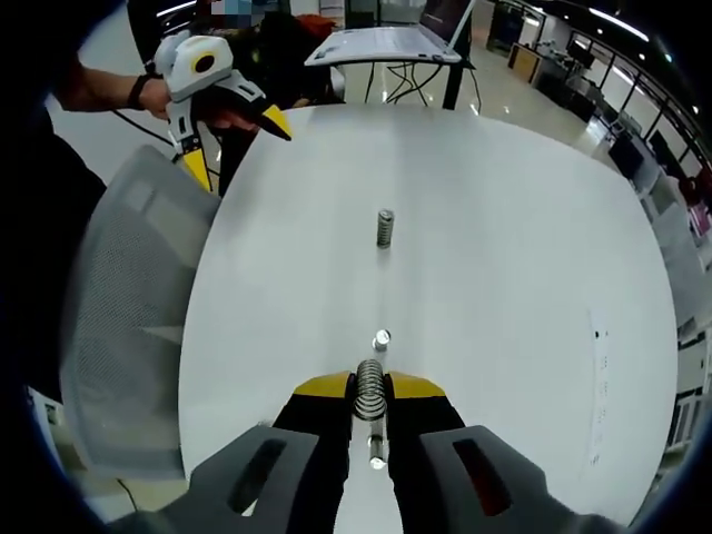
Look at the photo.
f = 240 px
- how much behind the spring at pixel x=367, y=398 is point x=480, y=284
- ~152 millimetres
